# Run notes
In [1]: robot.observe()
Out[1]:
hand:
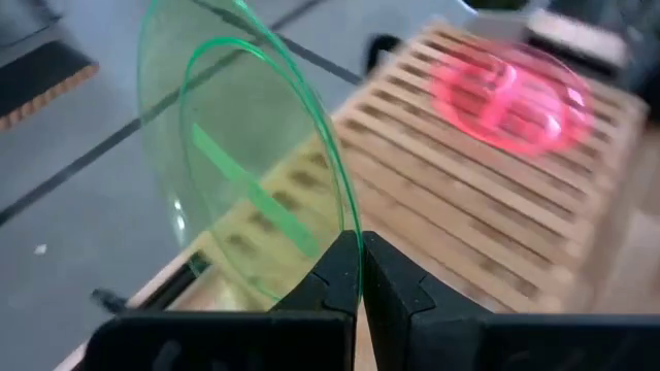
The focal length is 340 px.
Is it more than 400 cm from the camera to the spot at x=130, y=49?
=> No.
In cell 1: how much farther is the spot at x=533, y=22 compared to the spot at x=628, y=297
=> 7.4 cm.
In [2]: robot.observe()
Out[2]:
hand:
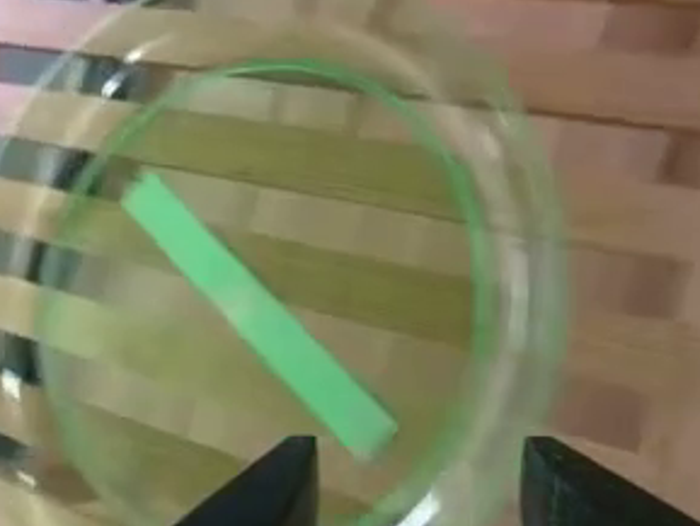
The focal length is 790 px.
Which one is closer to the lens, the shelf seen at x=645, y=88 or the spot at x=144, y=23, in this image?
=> The shelf seen at x=645, y=88.
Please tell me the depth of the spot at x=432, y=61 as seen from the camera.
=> 18.7 cm.
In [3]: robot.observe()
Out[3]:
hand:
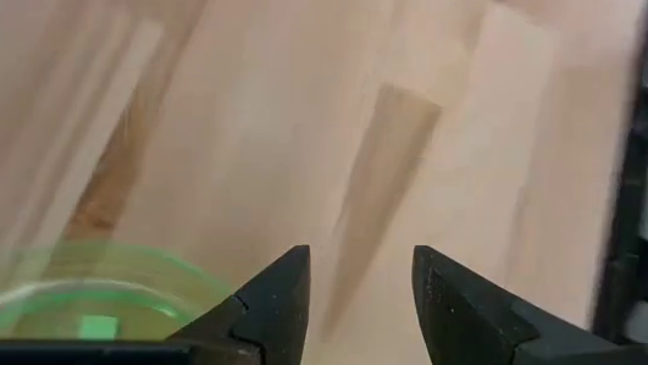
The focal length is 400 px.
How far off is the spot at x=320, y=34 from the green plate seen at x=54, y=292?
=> 15.5 cm.
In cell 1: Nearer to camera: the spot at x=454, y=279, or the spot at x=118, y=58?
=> The spot at x=454, y=279.
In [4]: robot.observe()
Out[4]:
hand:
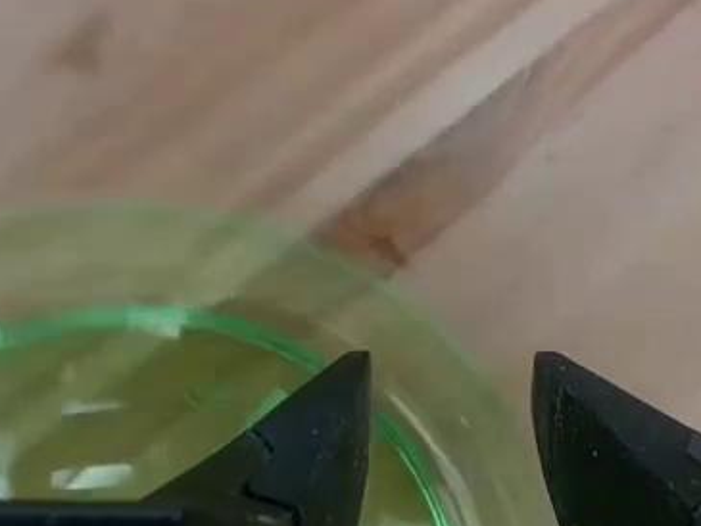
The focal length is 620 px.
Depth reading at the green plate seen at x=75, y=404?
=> 11.6 cm.
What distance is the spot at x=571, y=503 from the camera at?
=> 8.4 cm.
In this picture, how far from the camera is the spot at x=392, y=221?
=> 12.1 cm.
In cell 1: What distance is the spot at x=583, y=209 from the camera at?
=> 29.3 cm.
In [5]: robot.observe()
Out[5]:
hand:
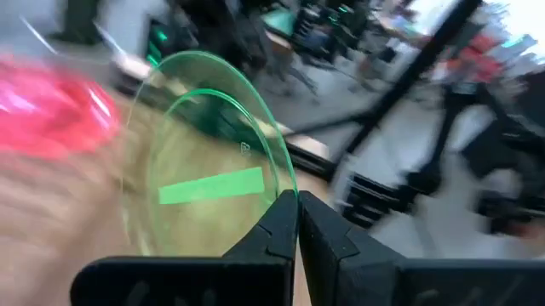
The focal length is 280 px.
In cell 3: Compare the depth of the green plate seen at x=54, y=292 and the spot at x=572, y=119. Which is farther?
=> The spot at x=572, y=119.
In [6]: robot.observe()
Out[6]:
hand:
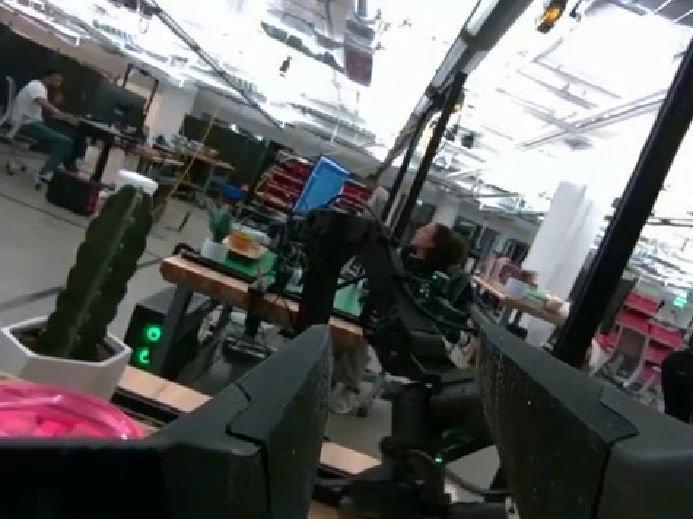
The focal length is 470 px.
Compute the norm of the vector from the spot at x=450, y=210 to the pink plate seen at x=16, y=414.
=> 538.7 cm.
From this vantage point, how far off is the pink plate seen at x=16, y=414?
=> 38.8 cm.
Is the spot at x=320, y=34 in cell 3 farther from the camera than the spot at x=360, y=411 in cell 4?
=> Yes.
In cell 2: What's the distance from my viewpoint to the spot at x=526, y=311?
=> 16.7 cm.
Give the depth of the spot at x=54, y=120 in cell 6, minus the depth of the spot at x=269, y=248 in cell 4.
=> 526.1 cm.
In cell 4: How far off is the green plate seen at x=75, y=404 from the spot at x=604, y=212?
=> 10.9 cm.
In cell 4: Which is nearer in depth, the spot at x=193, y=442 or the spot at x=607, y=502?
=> The spot at x=607, y=502.
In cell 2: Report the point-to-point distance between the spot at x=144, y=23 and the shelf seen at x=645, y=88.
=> 13.2 cm.
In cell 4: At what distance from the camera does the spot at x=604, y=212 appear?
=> 12.5 cm.
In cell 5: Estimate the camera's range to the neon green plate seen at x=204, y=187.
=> 17.4 cm.
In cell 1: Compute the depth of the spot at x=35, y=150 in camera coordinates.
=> 167.5 cm.
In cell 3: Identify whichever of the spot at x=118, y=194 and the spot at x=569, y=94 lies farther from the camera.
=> The spot at x=569, y=94.
